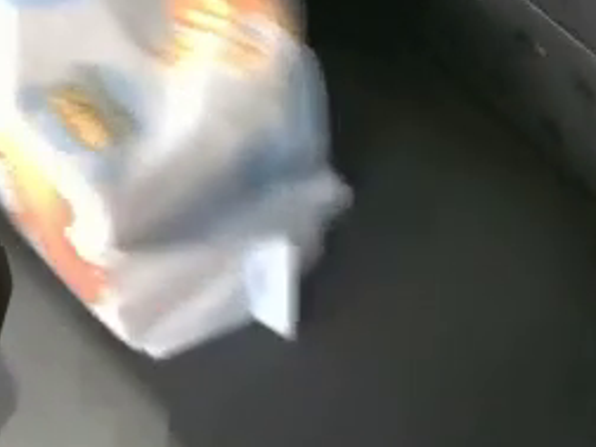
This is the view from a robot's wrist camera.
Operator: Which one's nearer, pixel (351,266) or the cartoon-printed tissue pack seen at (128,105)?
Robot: The cartoon-printed tissue pack seen at (128,105) is nearer.
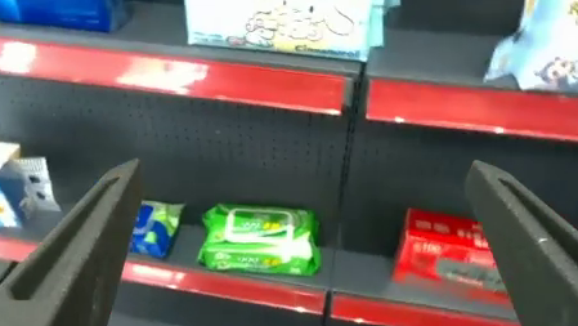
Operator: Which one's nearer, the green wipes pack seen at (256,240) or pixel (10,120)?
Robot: The green wipes pack seen at (256,240) is nearer.
